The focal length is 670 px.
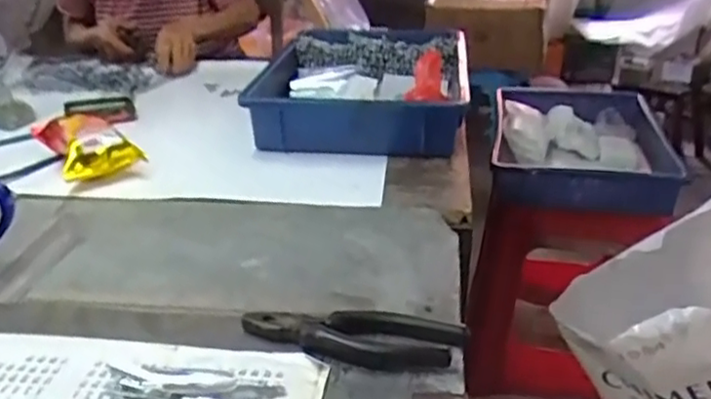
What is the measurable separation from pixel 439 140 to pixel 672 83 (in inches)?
78.08

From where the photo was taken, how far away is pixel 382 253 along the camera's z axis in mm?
623

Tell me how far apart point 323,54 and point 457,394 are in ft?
2.836

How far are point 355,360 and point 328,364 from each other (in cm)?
2.0

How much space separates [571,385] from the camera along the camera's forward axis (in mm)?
1186

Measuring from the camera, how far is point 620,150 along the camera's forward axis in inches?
49.84

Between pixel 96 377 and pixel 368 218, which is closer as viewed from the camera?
pixel 96 377

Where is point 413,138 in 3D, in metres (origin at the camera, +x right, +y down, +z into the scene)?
(0.074, -0.078, 0.850)

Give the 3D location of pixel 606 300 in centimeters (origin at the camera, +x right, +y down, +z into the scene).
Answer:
(33.4, 13.5, 88.5)

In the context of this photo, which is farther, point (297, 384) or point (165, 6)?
point (165, 6)

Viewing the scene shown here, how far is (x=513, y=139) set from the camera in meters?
1.219

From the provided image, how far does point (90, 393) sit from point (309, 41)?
91.0cm

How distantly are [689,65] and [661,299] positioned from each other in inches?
67.52

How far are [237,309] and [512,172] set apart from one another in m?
0.626

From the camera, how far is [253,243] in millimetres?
655

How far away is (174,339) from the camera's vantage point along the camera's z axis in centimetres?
51.1

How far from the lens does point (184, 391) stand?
0.443 meters

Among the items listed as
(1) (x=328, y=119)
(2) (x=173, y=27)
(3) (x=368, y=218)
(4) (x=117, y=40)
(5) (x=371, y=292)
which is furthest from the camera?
(4) (x=117, y=40)

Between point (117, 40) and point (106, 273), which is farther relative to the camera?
point (117, 40)

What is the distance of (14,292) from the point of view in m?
0.583

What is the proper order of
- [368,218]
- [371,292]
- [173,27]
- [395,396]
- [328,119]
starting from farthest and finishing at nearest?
1. [173,27]
2. [328,119]
3. [368,218]
4. [371,292]
5. [395,396]

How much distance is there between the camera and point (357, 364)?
0.474 meters

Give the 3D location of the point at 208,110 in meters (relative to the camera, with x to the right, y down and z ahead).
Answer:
(-0.248, -0.150, 1.123)
